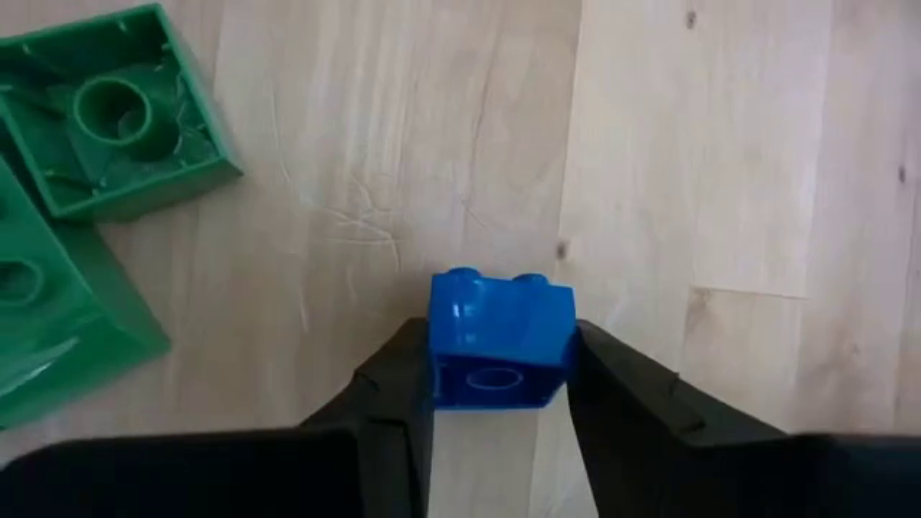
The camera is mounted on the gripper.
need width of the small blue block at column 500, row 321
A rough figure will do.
3 centimeters
